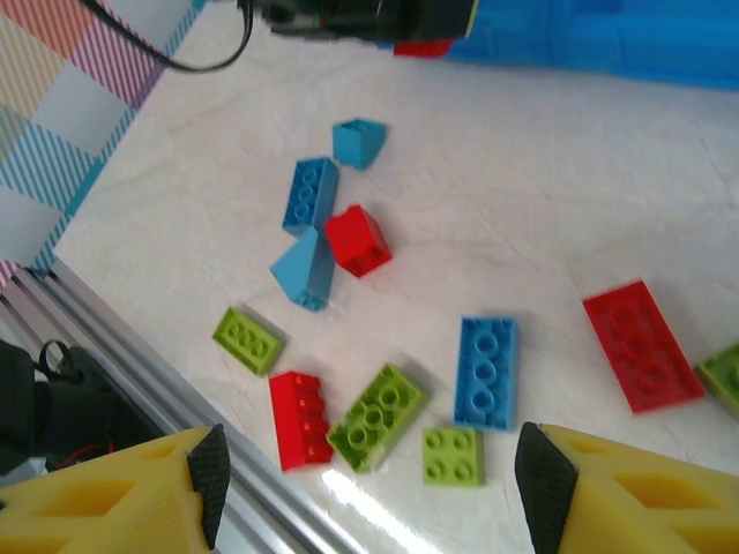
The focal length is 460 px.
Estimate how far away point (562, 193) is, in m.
0.295
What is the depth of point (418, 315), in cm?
31.3
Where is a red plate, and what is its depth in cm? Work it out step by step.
Position in the image: (642, 344)
Edge pixels: (614, 289), (670, 405)
Apparent size = sqrt((670 - 614)^2 + (405 - 289)^2) = 129 px
True size ≈ 6.3 cm
Distance from the camera = focal length * true size / apparent size = 460 * 6.3 / 129 = 22.5 cm
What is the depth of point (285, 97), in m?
0.457
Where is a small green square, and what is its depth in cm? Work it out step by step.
Position in the image: (453, 455)
Edge pixels: (452, 427), (452, 486)
Apparent size = 486 - 427 = 59 px
True size ≈ 3.1 cm
Distance from the camera = focal length * true size / apparent size = 460 * 3.1 / 59 = 24.2 cm
